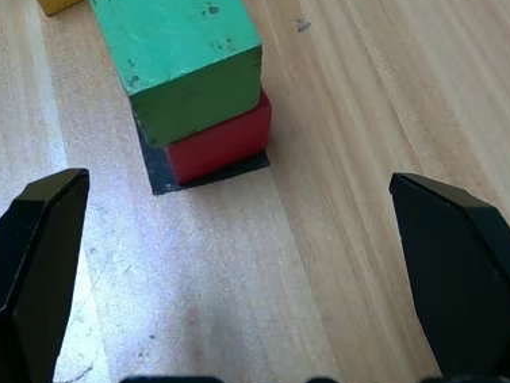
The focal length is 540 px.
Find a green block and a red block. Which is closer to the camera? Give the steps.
Green block: at (183, 41), depth: about 15.2 cm
Red block: at (240, 137), depth: about 19.7 cm
Depths: 15.2 < 19.7
Closer: green block
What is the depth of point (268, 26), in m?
0.242
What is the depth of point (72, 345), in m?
0.197
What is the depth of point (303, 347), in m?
0.191
